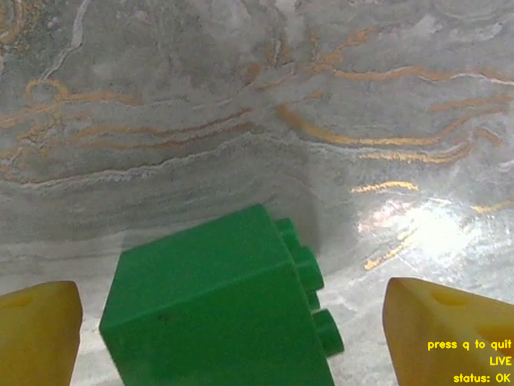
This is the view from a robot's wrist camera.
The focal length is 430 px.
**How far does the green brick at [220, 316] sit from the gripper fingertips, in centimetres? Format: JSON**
{"value_cm": 1.3}

